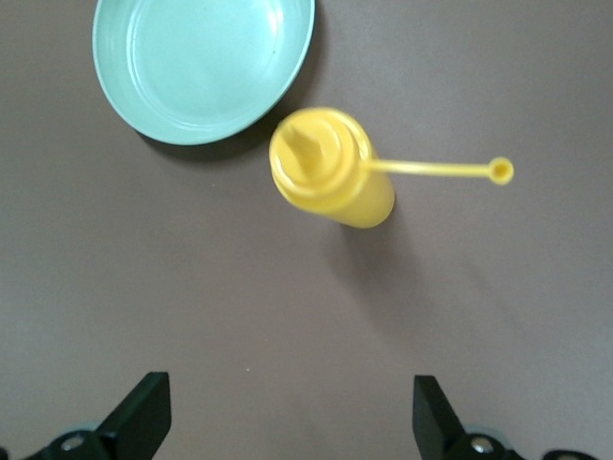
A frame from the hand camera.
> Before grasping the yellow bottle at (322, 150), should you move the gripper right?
Yes.
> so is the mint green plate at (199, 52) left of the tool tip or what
Yes.
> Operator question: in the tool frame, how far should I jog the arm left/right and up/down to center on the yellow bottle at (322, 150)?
Right: 11 mm, up: 93 mm.
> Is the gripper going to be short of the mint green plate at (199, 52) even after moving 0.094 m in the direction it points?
Yes.
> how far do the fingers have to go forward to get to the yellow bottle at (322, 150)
Roughly 22 mm.
